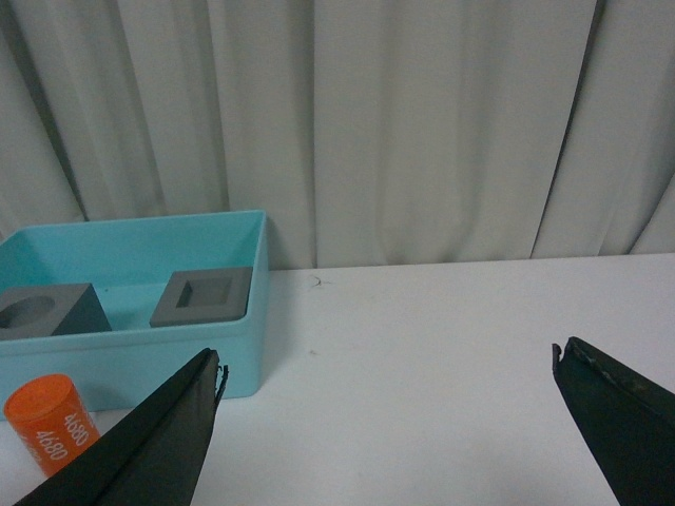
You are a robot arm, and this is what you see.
Query: Along the line the hand is pointing, how far ahead of the fingertips does the bin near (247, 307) lie (mm)?
Result: 235 mm along the approach axis.
Query: Does the cylinder lie on the left-hand or right-hand side of the gripper?
Result: The cylinder? left.
Query: Figure out whether the bin lies left or right of the hand.
Result: My answer: left.
Query: How much farther forward along the tool axis is the cylinder than the fingertips (mm)?
Result: Roughly 134 mm ahead of the tips.
Query: Based on the wrist camera image, which vertical direction must the end effector shift to point directly at the cylinder?
Result: Down from the camera's view.
